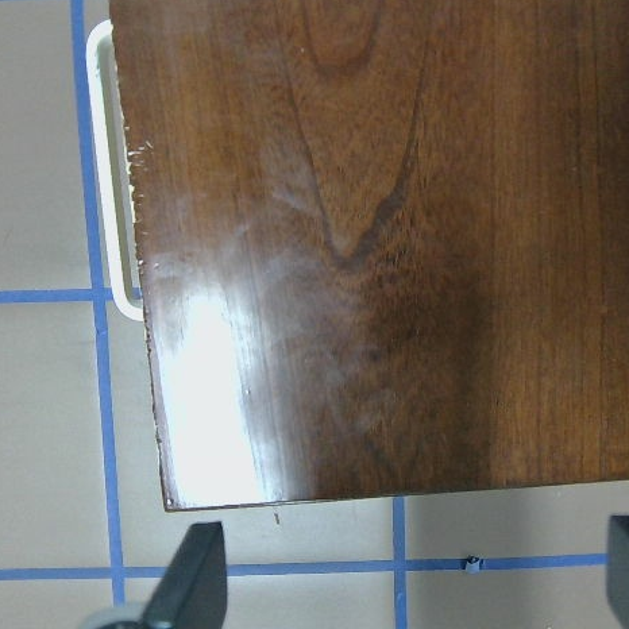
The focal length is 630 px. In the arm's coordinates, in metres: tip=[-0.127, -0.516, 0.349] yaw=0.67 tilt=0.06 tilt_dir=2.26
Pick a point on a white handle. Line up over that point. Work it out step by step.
White handle: pixel (99, 45)
Spot straight below the gripper: (391, 410)
Offset right in the image ≈ -0.160 m
Offset up in the image ≈ 0.201 m
Image right, in the arm's axes = (cos(yaw), sin(yaw)) = (cos(0.67), sin(0.67)) = (0.784, 0.621)
Image up, in the arm's axes = (-sin(yaw), cos(yaw)) = (-0.621, 0.784)
Move = offset right × image right + offset up × image up = -0.160 × (0.784, 0.621) + 0.201 × (-0.621, 0.784) = (-0.250, 0.058) m
Target = tip + move = (-0.127, -0.516) + (-0.250, 0.058) = (-0.377, -0.458) m
Distance to move = √((-0.250)² + 0.058²) = 0.257 m
Lined up before the move (within 0.02 m)? 0.257 ≥ 0.02, so no
